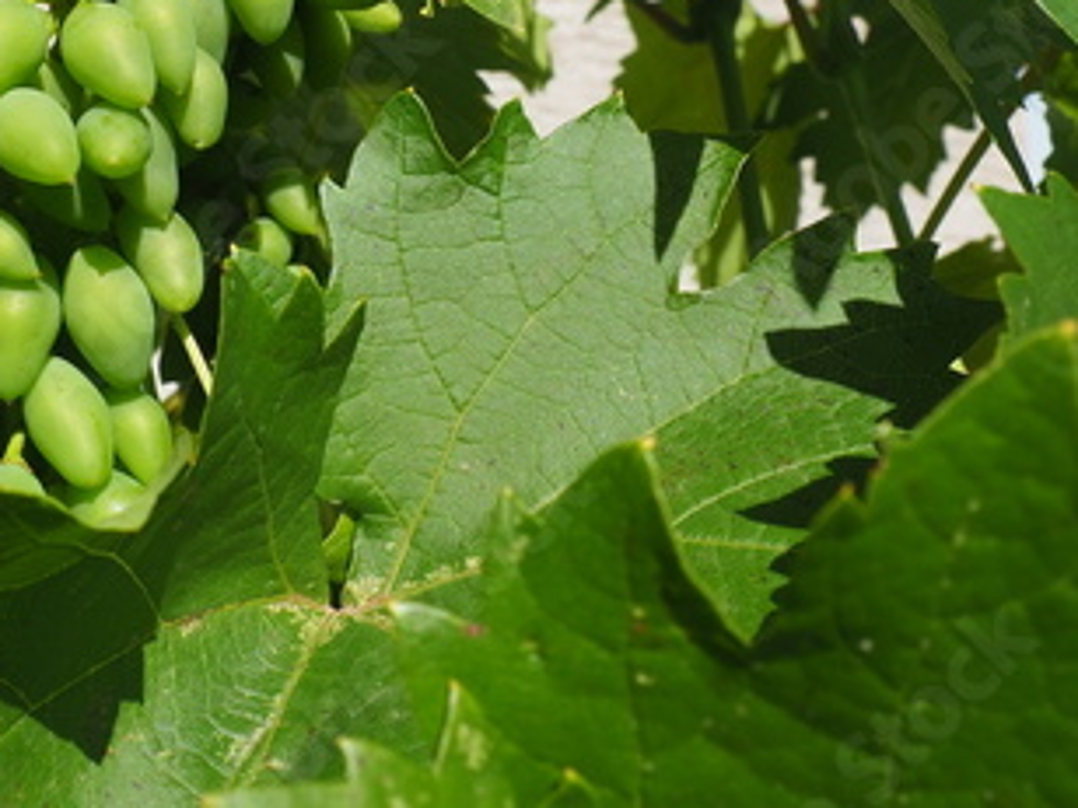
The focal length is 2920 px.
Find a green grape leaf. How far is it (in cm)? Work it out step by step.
Location: (600, 344)
Endpoints: (334, 295), (950, 379)
Size in the image = sqrt((950 - 334)^2 + (379 - 295)^2) = 622 px
Physical size ≈ 9.5 cm
Depth = focal length * physical size / size in the image = 2920 * 9.5 / 622 = 44.6 cm
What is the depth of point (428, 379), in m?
0.445
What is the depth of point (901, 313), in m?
0.440
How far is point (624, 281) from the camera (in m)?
0.449
